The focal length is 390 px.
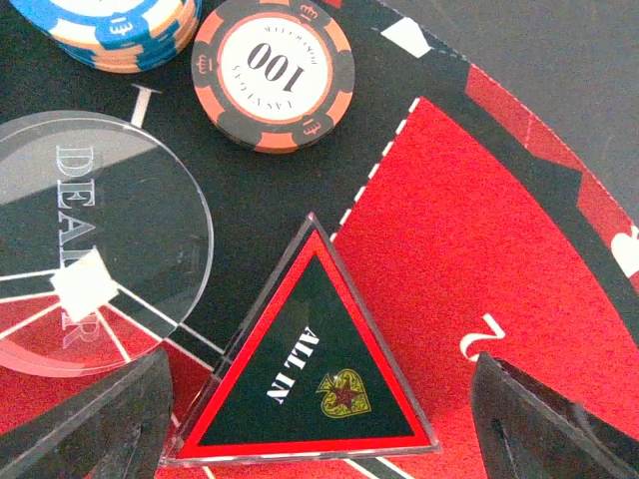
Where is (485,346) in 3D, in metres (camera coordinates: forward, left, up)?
(0.111, -0.047, -0.030)

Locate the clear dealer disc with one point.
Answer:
(90, 239)

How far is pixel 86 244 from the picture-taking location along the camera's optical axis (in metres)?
0.090

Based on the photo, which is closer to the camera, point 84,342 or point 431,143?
point 84,342

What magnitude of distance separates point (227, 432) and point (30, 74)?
98mm

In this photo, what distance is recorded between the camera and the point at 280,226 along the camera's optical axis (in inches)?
4.06

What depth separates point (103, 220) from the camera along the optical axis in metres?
0.091

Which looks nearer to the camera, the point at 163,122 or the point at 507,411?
the point at 507,411

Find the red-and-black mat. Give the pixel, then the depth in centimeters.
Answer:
[469,230], 11.2 centimeters

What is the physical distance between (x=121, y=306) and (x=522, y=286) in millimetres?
108

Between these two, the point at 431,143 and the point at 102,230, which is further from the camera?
the point at 431,143

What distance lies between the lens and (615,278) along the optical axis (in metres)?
0.119

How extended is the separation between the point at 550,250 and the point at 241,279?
0.090 m

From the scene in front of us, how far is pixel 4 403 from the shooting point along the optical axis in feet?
0.300

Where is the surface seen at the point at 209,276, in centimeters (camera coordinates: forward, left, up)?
(10.0, 2.8, -0.9)

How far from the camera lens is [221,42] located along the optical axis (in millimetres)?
93

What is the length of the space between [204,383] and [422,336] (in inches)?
2.33

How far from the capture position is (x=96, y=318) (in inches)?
3.57

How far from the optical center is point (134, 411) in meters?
0.077
